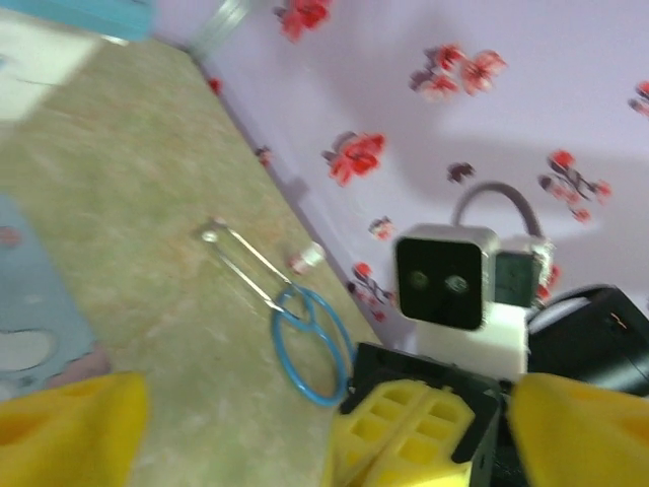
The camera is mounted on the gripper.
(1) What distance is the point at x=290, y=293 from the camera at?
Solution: approximately 523 mm
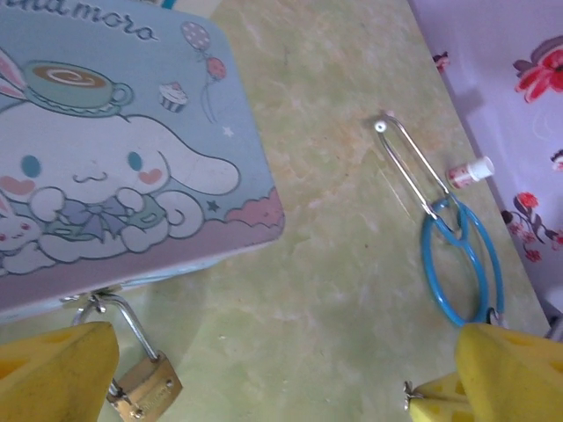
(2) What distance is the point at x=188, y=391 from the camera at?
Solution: approximately 192 mm
